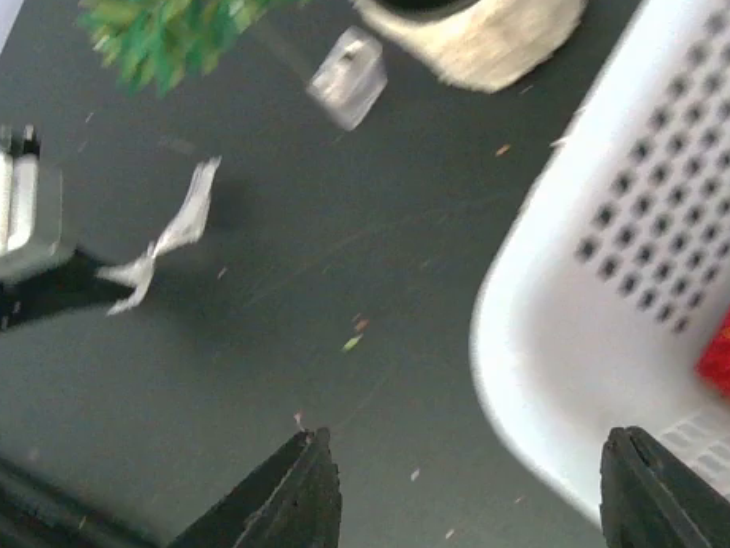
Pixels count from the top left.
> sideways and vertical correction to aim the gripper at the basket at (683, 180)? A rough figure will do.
0.07 metres right / 0.01 metres up
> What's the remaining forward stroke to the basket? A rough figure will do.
0.11 metres
